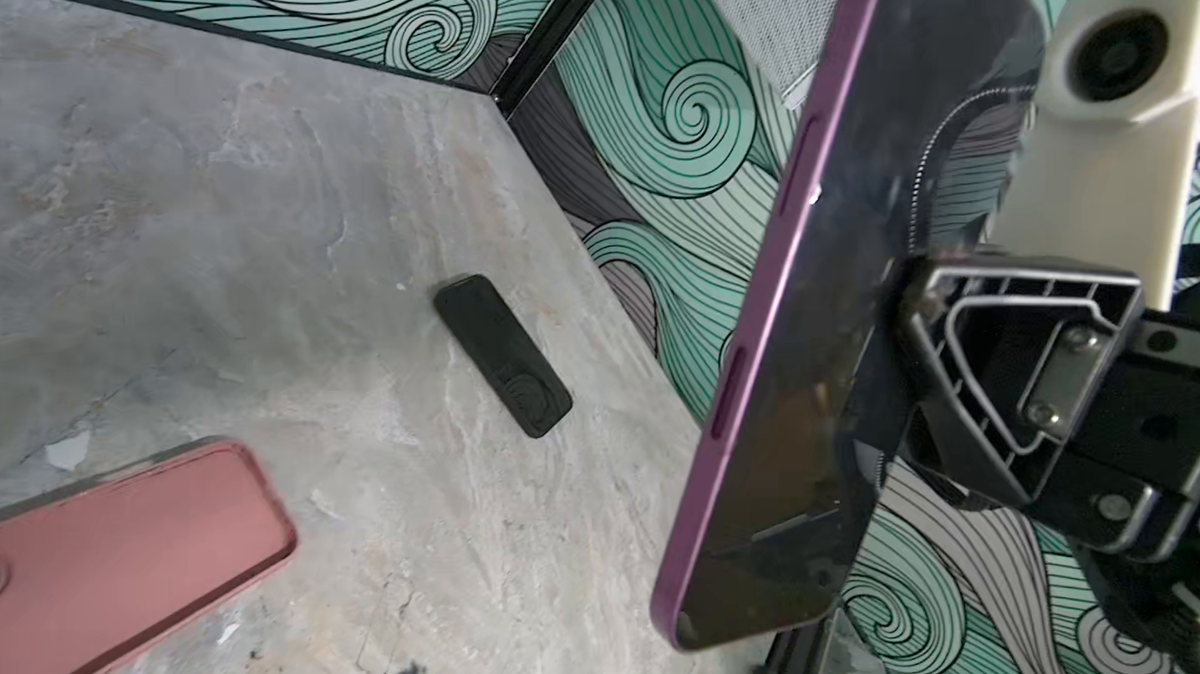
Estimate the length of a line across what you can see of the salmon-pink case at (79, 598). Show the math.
True size ≈ 7.5 cm
Edges: (34, 508), (113, 666)
Size in pixels = √((113 - 34)² + (666 - 508)²) = 177 px
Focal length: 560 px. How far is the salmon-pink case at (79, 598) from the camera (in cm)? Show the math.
Distance = focal length × true size / size in pixels = 560 × 7.5 / 177 = 23.7 cm
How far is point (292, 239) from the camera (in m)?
0.42
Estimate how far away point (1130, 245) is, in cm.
15.7
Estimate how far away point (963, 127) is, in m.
0.12
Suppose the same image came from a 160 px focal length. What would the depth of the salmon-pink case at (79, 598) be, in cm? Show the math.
Distance = focal length × true size / size in pixels = 160 × 7.5 / 177 = 6.8 cm
